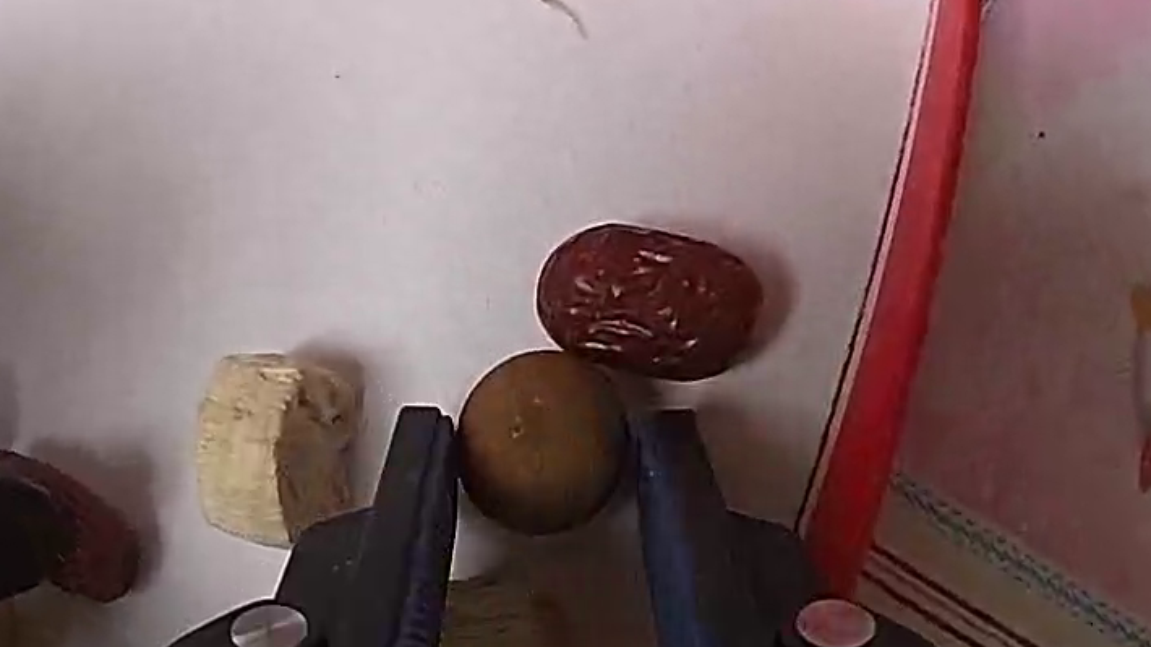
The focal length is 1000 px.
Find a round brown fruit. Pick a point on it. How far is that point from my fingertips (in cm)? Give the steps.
Where the fingertips would meet: at (542, 457), depth ≈ 12.9 cm
Round brown fruit: at (542, 441), depth ≈ 11.4 cm
Forward = object depth − fingertip depth = 11.4 − 12.9 = -1.5 cm
Right of the fingertips ≈ 0.0 cm
Down from the fingertips ≈ -0.6 cm
Total distance = √(forward² + right² + down²) = √((-1.5)² + 0.0² + (-0.6)²) = 1.6 cm
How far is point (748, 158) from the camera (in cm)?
13.8
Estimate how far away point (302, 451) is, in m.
0.120
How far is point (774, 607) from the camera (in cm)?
8.3
